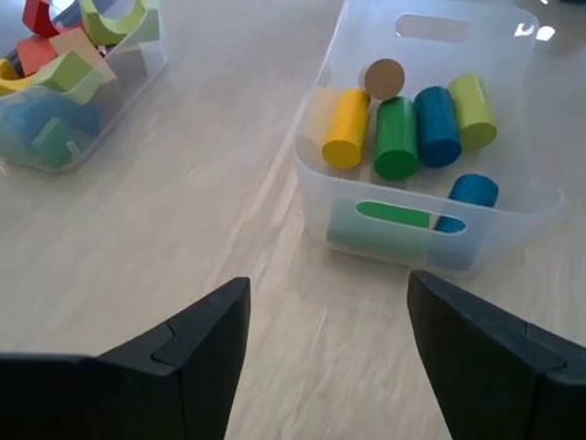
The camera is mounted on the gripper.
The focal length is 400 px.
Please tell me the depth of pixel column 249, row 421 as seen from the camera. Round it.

About 21 centimetres

